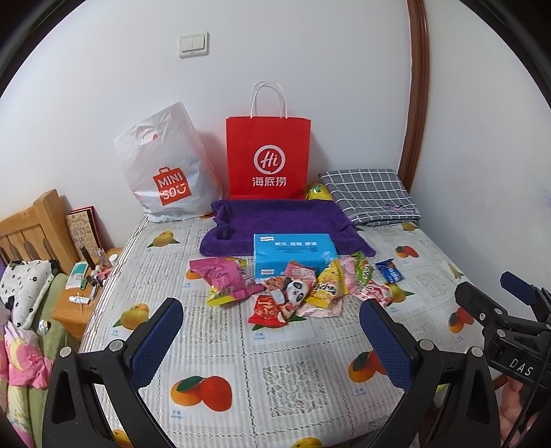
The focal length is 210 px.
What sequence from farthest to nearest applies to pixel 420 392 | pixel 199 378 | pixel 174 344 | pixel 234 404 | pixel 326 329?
pixel 326 329
pixel 174 344
pixel 199 378
pixel 234 404
pixel 420 392

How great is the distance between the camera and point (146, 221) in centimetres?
56.0

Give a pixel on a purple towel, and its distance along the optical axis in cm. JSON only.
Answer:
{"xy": [275, 220], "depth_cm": 57.0}

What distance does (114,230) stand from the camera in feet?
2.244

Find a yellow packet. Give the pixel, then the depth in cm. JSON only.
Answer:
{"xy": [319, 192], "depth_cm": 64.0}

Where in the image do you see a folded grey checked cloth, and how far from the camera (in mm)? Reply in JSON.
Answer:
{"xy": [368, 196], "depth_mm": 644}

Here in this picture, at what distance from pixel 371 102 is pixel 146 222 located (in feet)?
2.763

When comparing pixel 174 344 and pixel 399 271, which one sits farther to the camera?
pixel 399 271

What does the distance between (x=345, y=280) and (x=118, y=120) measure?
782 millimetres

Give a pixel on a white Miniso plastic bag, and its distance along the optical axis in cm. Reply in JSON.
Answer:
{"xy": [165, 165], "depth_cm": 45.8}

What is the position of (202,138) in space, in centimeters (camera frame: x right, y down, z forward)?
(-21.2, -31.0, 57.1)

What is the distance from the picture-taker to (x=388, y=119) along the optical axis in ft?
2.004

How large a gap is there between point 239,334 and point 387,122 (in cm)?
81.9

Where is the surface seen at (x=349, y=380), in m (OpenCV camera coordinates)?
(0.108, 0.195, 0.232)

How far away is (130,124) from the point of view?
488 mm

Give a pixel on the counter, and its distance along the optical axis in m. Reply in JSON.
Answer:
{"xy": [292, 347], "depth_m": 0.279}

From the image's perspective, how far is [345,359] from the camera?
0.261 metres

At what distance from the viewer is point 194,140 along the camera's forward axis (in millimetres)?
468

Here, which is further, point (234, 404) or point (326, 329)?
point (326, 329)

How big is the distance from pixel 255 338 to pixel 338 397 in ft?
0.491

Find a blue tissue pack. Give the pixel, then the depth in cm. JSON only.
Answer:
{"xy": [292, 253], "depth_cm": 37.1}

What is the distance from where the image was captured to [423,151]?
0.620 meters

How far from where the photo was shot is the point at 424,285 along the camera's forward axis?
0.377 meters
